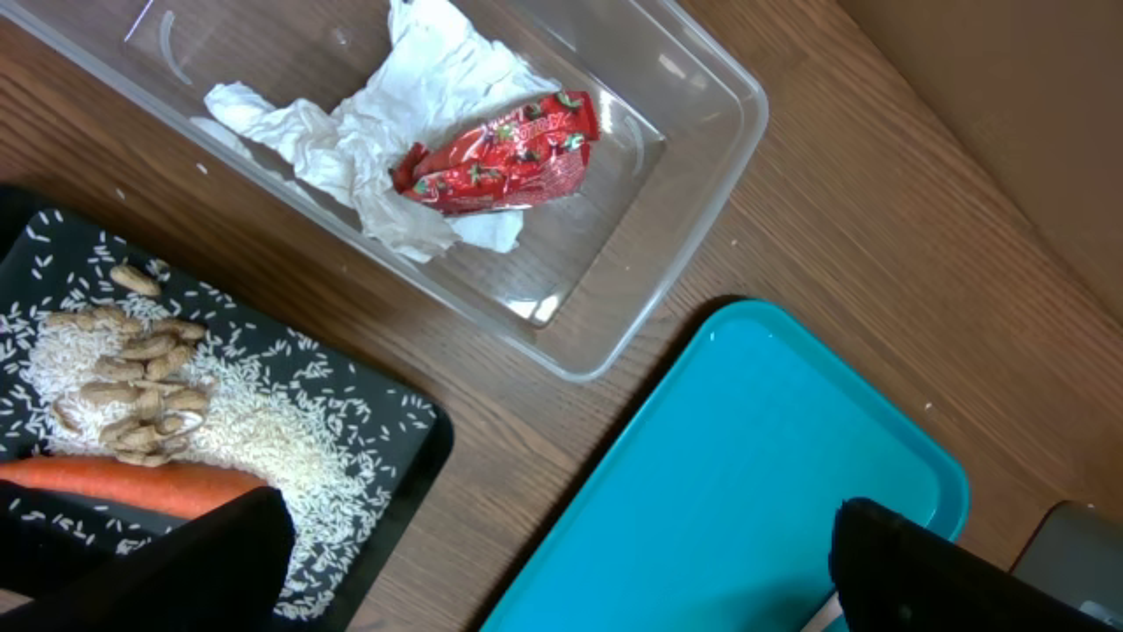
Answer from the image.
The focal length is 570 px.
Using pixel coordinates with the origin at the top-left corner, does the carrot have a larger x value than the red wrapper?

no

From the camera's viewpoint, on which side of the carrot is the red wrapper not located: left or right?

left

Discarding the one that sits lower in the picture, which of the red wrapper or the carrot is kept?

the red wrapper

